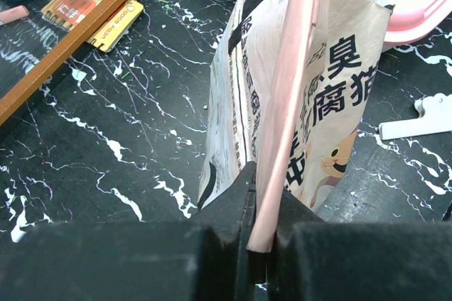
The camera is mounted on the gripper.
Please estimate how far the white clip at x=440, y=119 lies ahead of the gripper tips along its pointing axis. Approximately 16.5 centimeters
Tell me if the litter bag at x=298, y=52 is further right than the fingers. Yes
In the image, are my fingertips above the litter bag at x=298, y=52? No
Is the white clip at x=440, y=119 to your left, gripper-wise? No
